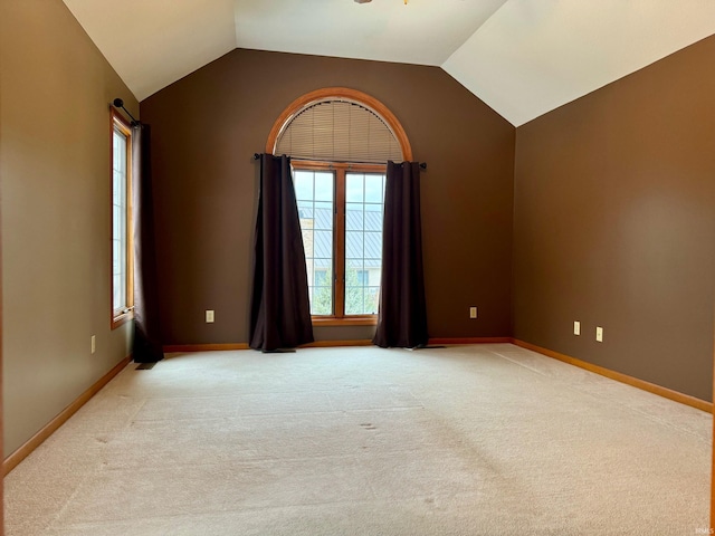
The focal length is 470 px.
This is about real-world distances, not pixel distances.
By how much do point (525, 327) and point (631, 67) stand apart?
97.2 inches

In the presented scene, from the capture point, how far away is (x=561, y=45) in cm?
354

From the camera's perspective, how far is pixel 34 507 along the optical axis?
171 cm

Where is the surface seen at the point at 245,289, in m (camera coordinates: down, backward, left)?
(0.21, -4.44, 1.07)

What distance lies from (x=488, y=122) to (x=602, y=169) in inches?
58.8

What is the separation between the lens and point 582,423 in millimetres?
2592

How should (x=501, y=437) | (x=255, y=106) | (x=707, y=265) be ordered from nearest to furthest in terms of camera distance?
1. (x=501, y=437)
2. (x=707, y=265)
3. (x=255, y=106)

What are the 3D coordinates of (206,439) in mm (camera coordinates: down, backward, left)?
(863, -2342, 762)

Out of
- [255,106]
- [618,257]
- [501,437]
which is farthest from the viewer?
[255,106]

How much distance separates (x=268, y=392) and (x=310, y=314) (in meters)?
1.49

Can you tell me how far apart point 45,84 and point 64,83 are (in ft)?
0.81

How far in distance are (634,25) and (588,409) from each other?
249 cm

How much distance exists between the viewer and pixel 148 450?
2.20 m

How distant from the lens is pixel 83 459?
82.8 inches

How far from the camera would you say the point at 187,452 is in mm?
2184

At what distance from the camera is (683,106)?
3.03 metres

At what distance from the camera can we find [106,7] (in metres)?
2.77

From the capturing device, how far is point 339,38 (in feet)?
13.6

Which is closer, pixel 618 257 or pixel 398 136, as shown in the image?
pixel 618 257

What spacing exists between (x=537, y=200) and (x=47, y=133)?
397 cm

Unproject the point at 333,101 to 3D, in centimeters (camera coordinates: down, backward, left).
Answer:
(-165, -459, 24)

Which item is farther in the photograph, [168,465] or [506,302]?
[506,302]

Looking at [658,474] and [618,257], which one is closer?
[658,474]
